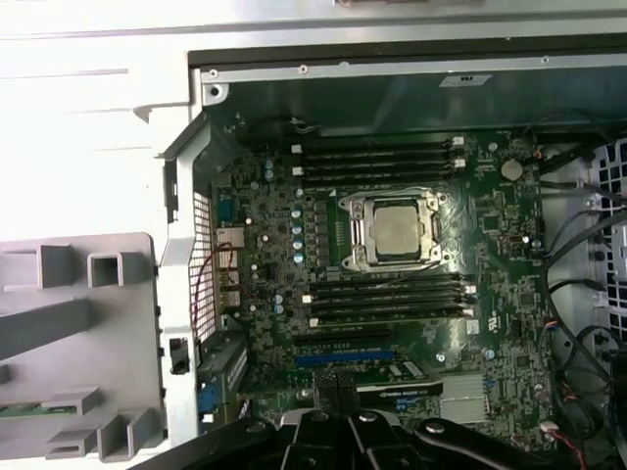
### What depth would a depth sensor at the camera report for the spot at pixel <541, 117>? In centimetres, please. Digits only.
33.9

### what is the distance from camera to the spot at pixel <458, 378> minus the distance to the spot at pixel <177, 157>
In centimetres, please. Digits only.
12.8

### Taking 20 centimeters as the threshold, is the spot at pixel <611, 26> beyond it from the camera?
yes

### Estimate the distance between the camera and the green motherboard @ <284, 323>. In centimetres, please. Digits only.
36.0

